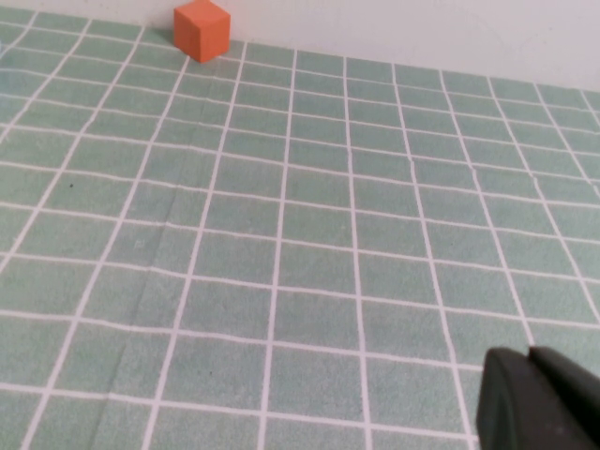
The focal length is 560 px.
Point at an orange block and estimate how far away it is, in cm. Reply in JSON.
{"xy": [203, 28], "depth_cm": 49.8}
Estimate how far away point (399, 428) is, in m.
0.270
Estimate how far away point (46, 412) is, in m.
0.245
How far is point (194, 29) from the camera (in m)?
0.500
